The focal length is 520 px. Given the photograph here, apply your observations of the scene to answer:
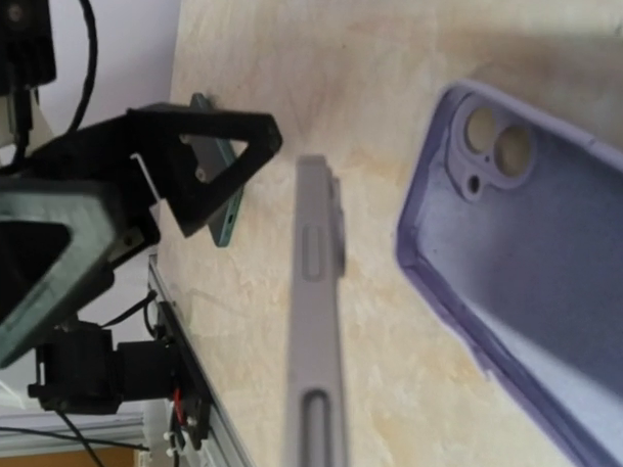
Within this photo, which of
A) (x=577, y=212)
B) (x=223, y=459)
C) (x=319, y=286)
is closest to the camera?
(x=319, y=286)

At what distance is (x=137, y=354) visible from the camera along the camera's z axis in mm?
507

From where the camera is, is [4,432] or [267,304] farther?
[4,432]

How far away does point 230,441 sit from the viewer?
0.406m

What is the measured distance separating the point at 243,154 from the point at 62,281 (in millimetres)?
103

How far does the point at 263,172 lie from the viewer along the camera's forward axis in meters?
0.343

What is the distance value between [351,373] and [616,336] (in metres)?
0.140

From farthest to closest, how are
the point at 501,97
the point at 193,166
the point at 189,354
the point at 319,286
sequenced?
the point at 189,354 > the point at 193,166 > the point at 501,97 > the point at 319,286

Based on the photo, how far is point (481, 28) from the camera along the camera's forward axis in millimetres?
169

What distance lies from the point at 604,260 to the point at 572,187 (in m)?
0.023

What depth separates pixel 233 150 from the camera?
1.296 ft

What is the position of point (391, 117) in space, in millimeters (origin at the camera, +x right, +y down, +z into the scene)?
(34, -49, 216)

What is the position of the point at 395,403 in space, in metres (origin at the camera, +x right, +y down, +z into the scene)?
(0.035, 0.072, 0.213)

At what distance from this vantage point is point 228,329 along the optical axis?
409mm

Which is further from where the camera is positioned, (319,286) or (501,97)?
(501,97)

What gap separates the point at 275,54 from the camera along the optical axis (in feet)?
1.070

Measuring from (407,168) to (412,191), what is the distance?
0.015 meters

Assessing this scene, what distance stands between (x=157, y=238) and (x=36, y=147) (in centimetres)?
7.6

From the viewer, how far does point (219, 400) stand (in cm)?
43.2

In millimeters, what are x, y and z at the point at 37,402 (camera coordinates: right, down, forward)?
(-253, 156, 436)

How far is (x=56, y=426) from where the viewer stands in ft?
2.373

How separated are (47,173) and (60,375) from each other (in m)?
0.308

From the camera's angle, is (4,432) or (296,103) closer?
(296,103)
